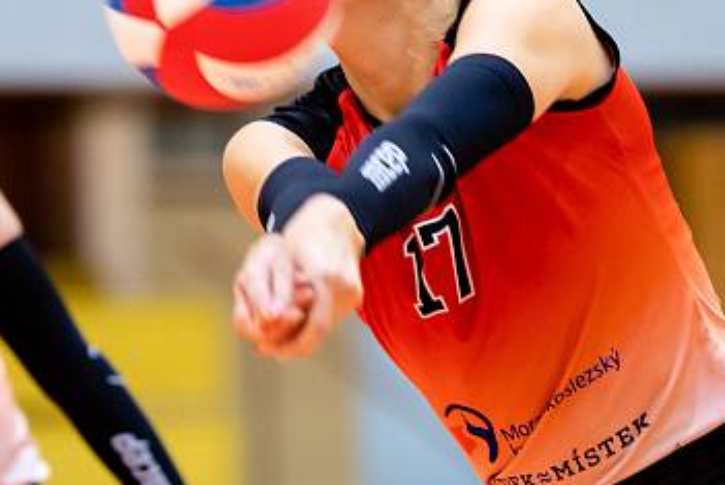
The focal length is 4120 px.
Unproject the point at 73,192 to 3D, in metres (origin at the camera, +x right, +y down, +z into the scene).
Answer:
(-1.21, -0.21, 17.29)

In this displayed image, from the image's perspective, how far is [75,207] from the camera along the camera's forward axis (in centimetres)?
1718

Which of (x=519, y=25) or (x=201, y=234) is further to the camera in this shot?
(x=201, y=234)

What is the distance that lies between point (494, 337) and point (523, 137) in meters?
0.30

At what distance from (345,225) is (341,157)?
1.25m

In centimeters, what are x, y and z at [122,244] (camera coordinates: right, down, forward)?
(-97, 1, 1666)

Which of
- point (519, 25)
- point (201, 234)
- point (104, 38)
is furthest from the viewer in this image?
point (201, 234)

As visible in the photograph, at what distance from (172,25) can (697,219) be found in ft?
48.1

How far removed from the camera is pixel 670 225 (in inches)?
216

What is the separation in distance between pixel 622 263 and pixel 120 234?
11237 mm

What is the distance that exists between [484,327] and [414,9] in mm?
468

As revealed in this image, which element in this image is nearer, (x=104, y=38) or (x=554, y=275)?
(x=554, y=275)

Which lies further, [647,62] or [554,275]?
[647,62]

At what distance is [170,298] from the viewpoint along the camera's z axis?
17.2 m

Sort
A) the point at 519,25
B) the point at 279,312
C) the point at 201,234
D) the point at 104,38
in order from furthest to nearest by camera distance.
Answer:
1. the point at 201,234
2. the point at 104,38
3. the point at 519,25
4. the point at 279,312

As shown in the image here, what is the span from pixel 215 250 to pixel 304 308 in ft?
51.9

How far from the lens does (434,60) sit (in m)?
5.30

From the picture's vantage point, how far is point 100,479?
1493 cm

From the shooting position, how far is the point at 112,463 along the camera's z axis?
616 cm

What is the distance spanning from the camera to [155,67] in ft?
16.7

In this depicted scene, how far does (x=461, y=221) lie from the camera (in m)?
5.37

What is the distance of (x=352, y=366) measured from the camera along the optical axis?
648 inches

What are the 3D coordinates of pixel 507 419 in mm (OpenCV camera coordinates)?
(194, 239, 5552)
